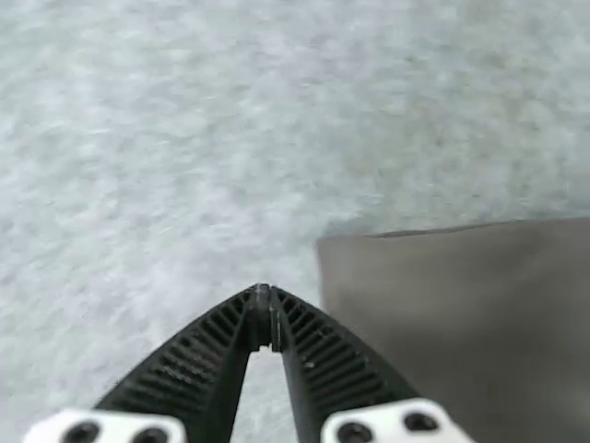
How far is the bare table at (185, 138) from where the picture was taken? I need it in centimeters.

18.0

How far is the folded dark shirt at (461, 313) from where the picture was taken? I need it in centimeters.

19.0

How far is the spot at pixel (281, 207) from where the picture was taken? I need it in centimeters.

18.3

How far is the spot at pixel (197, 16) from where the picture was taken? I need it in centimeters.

17.2

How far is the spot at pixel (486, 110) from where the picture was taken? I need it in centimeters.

17.5

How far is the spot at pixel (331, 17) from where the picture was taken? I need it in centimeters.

17.1

